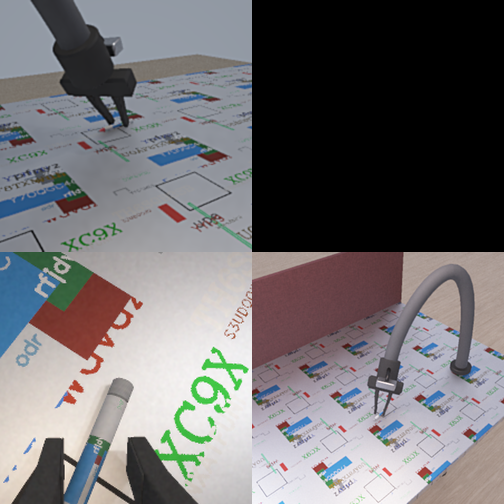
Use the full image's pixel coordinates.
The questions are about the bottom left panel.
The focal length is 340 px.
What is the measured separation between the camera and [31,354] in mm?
142

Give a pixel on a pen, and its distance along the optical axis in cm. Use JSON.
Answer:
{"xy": [89, 467], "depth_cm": 12.5}

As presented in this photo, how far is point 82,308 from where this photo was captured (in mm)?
154

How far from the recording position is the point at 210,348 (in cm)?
16.3

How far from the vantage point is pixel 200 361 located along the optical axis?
160 mm

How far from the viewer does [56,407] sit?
13.7 cm

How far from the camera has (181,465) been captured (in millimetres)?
143

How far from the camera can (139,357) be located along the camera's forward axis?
6.04 inches

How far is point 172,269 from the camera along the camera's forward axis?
17.2cm
